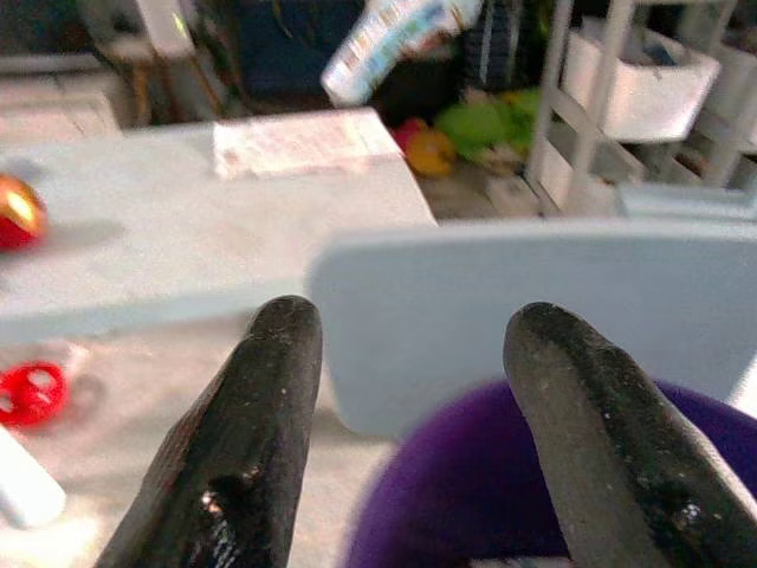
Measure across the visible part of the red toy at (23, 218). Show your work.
Real size: about 7.9 cm
Opposite edges: (23, 181), (23, 245)
Apparent size = 245 - 181 = 64 px
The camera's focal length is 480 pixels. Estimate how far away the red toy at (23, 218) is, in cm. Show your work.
Distance from the camera = focal length * real size / apparent size = 480 * 7.9 / 64 = 59.2 cm
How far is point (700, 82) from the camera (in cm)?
100.7
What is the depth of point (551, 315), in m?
0.091
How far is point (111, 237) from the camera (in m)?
0.647
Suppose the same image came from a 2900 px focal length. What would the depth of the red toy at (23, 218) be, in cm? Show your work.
Distance from the camera = focal length * real size / apparent size = 2900 * 7.9 / 64 = 358.0 cm
